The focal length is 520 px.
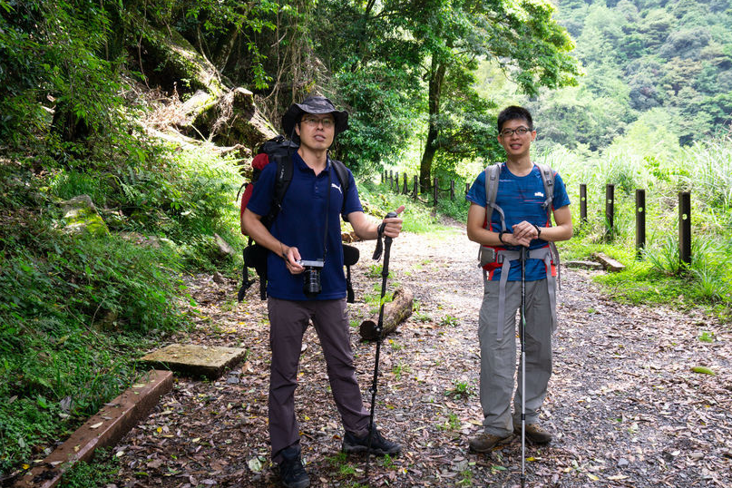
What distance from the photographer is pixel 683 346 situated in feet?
16.0

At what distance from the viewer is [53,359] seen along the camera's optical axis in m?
3.48

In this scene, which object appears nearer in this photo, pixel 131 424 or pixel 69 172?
pixel 131 424

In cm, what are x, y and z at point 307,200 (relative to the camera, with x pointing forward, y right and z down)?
(273, -31, -23)

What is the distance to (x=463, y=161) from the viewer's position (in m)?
21.6

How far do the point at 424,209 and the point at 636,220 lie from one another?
909 centimetres

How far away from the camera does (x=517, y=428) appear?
3244mm

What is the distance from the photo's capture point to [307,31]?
41.4ft

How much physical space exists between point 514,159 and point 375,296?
3.77 meters

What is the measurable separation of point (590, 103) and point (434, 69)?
66.5ft

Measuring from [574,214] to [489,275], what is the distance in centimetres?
1019

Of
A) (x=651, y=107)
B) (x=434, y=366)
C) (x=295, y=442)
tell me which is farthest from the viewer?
(x=651, y=107)

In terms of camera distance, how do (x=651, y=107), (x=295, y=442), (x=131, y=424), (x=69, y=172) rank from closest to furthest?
1. (x=295, y=442)
2. (x=131, y=424)
3. (x=69, y=172)
4. (x=651, y=107)

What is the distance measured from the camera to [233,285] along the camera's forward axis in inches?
259

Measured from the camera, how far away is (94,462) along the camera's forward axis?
9.73 feet

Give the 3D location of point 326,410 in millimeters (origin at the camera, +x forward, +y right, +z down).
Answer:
(3732, -281, 1181)

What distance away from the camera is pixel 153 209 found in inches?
279

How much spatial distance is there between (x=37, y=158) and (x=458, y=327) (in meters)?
4.46

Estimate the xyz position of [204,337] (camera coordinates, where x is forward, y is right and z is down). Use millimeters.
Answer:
(4921, -1513, 877)

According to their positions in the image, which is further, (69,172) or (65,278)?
(69,172)

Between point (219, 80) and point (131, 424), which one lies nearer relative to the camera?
point (131, 424)

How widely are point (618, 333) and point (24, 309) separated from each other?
5.40 meters

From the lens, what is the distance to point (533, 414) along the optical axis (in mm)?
3206
